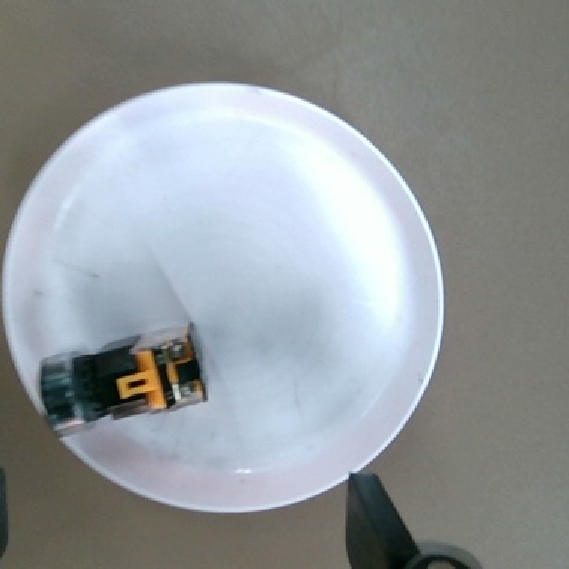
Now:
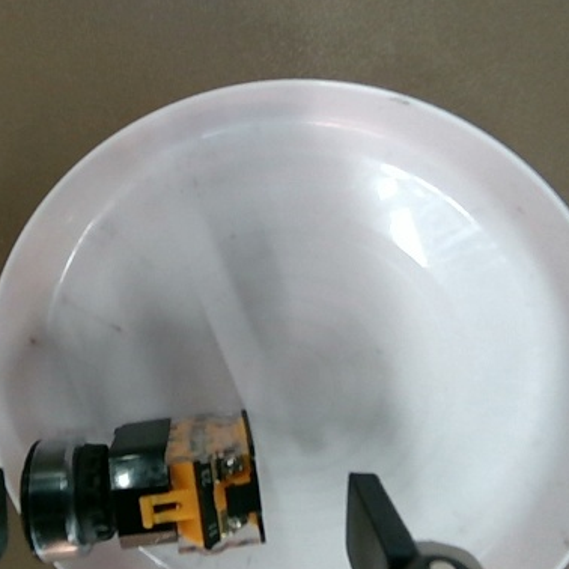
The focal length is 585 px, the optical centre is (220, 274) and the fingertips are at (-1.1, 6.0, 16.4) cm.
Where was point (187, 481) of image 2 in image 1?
[149, 364]
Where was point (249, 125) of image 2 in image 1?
[164, 120]
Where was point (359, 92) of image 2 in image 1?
[228, 88]
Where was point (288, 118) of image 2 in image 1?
[189, 111]
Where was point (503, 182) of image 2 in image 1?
[338, 137]
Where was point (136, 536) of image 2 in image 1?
[119, 407]
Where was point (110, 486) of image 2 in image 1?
[98, 376]
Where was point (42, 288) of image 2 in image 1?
[38, 253]
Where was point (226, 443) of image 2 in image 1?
[174, 338]
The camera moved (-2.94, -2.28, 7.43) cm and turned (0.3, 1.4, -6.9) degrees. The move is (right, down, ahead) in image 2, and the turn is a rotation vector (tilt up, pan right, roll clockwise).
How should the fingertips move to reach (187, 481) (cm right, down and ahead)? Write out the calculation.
Same point in image 1: (149, 364)
Lens distortion: small
Without the rotation = (149, 364) rotated by (-0.3, -1.4, 6.9) degrees = (124, 357)
Parallax in y = 357 − 481 = -124 px
Pixels from centre = 357 − 274 = 83 px
Depth = (focal length × move down − pixels from centre × move ahead) ÷ parallax = (585 × (-2.28) − 83 × 7.43) ÷ (-124) = (-1333.8 − 616.69) ÷ (-124) = -1950.49 ÷ (-124) = 15.7 cm
Right of the camera = (x − centre x) × depth ÷ focal length = (187 − 220) × 15.7 ÷ 585 = -0.9 cm
Down from the camera = (y − centre y) × depth ÷ focal length = (481 − 274) × 15.7 ÷ 585 = 5.6 cm
Offset = (right, down, depth) − fingertips = (-0.9, 5.6, 15.7) − (-1.1, 6.0, 16.4) = (0.2, -0.4, -0.7) cm
Between the fingers? yes
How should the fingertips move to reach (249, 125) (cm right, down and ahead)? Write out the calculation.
Same point in image 1: (164, 120)
Lens distortion: small
Without the rotation = (164, 120) rotated by (-0.3, -1.4, 6.9) degrees = (168, 116)
Parallax in x = 168 − 249 = -81 px
Pixels from centre = 168 − 220 = -52 px
Depth = (focal length × move right − pixels from centre × move ahead) ÷ parallax = (585 × (-2.94) − (-52) × 7.43) ÷ (-81) = (-1719.9 − (-386.36)) ÷ (-81) = -1333.54 ÷ (-81) = 16.5 cm
Right of the camera = (x − centre x) × depth ÷ focal length = (249 − 220) × 16.5 ÷ 585 = 0.8 cm
Down from the camera = (y − centre y) × depth ÷ focal length = (125 − 274) × 16.5 ÷ 585 = -4.2 cm
Offset = (right, down, depth) − fingertips = (0.8, -4.2, 16.5) − (-1.1, 6.0, 16.4) = (1.9, -10.2, 0.1) cm
Between the fingers? no
